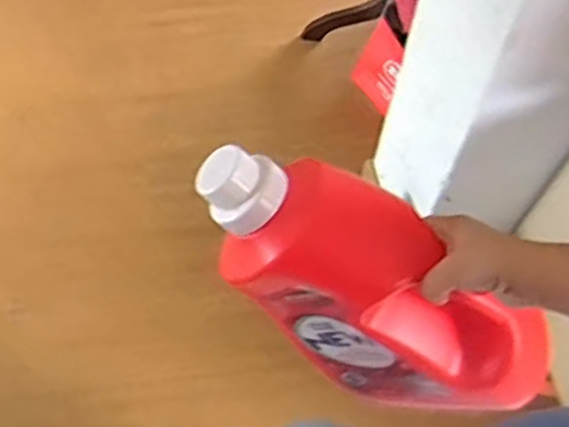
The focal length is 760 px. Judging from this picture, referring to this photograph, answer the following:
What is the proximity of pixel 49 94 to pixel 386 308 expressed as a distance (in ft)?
4.200

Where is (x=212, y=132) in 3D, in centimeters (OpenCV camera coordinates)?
(-16.1, -18.2, 169.5)

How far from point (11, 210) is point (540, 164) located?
1105mm

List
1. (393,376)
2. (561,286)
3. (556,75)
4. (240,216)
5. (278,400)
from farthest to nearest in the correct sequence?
(278,400) > (556,75) > (393,376) > (240,216) > (561,286)

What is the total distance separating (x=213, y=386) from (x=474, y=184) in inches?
25.63

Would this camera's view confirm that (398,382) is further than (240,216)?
Yes

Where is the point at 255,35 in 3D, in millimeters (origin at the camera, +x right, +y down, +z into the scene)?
(-78, -465, 2003)

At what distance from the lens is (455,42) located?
1085 millimetres

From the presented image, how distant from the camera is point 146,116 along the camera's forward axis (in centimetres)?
171.5

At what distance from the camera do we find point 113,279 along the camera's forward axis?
1.578 metres

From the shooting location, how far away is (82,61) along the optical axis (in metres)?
1.819

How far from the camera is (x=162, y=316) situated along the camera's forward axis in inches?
61.17

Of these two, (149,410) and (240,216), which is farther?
(149,410)

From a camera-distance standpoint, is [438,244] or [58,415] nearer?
[438,244]

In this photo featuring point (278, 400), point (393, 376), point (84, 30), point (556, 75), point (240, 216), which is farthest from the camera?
point (84, 30)

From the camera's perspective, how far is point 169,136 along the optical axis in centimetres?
168.7

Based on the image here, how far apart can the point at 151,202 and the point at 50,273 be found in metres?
0.265

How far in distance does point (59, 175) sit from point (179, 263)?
0.351 meters

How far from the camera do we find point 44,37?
1952 mm

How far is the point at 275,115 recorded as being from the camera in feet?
5.705

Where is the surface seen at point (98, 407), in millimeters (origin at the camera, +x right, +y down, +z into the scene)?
(-380, 398, 1510)

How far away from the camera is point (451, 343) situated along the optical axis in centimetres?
70.5

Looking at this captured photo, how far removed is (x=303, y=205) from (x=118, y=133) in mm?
1137
